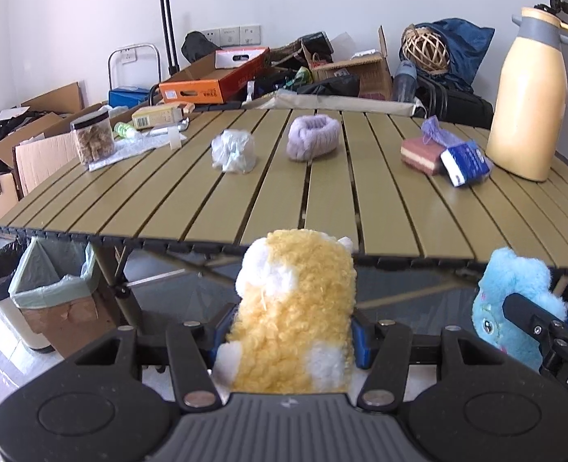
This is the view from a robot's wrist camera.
* **the spot at pixel (437, 7) camera distance (centimetres):** 90
* **the table at (333, 203) distance from viewpoint (centimetres):** 35
* **depth of the yellow plush toy at (292, 321) (centimetres):** 11
* **camera depth of the yellow thermos at (531, 105) (centimetres):** 35
* **camera-to-spot at pixel (186, 40) distance (centimetres):** 106
* **the spot at pixel (426, 85) camera range (centimetres):** 71
